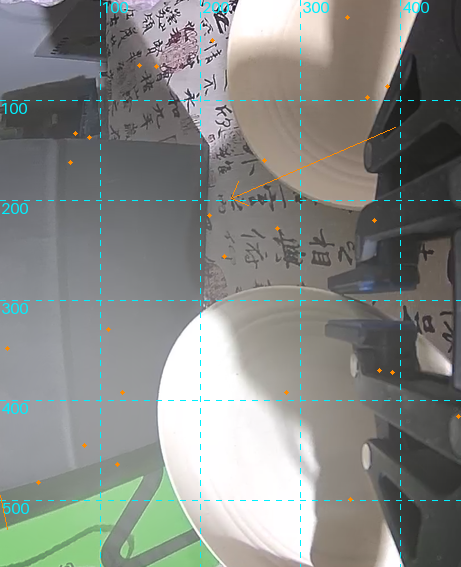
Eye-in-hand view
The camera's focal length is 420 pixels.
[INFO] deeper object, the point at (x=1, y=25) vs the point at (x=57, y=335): the point at (x=1, y=25)
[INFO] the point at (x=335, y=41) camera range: 0.231 meters
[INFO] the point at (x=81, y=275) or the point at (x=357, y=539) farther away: the point at (x=81, y=275)
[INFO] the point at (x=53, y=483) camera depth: 0.320 meters
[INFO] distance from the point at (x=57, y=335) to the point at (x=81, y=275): 0.046 meters
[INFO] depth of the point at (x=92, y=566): 0.317 meters
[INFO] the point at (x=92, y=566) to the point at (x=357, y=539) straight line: 0.270 meters
